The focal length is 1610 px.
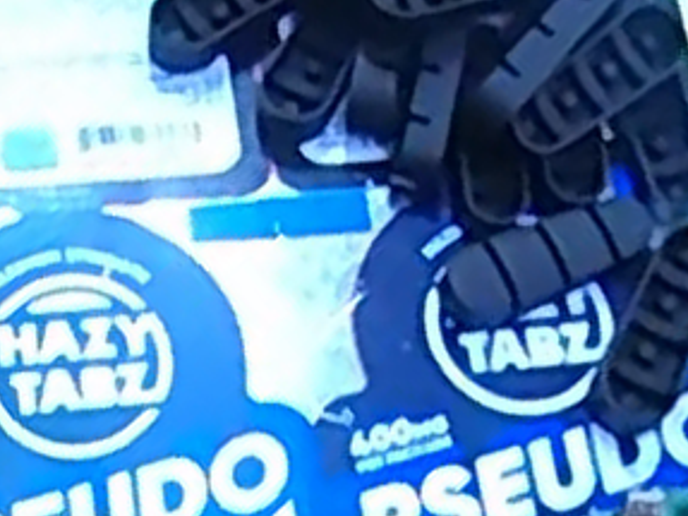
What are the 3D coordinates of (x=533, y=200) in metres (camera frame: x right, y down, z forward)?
(0.041, -0.013, 0.359)

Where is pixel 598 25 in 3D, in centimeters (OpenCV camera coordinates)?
(5.5, -5.1, 36.0)

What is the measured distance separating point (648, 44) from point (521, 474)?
100 mm

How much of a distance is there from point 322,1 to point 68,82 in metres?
0.060

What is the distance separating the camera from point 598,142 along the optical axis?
14.32 inches

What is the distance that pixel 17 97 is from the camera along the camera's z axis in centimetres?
35.6

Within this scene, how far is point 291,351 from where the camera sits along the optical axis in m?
0.343

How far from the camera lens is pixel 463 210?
0.356 meters

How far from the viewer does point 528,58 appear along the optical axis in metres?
0.350

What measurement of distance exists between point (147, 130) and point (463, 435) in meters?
0.097

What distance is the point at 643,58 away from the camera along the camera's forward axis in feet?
1.196

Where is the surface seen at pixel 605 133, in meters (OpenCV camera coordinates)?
(0.058, -0.028, 0.366)

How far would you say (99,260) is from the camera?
1.127ft

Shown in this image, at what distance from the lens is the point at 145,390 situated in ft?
1.094

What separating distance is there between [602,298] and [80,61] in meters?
0.128

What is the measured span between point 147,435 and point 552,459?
85 millimetres

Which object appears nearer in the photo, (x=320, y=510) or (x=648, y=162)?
(x=320, y=510)

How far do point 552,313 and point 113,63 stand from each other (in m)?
0.114

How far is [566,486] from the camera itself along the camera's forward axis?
0.340m

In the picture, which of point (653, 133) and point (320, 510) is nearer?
point (320, 510)

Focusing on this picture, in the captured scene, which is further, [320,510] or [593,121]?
[593,121]
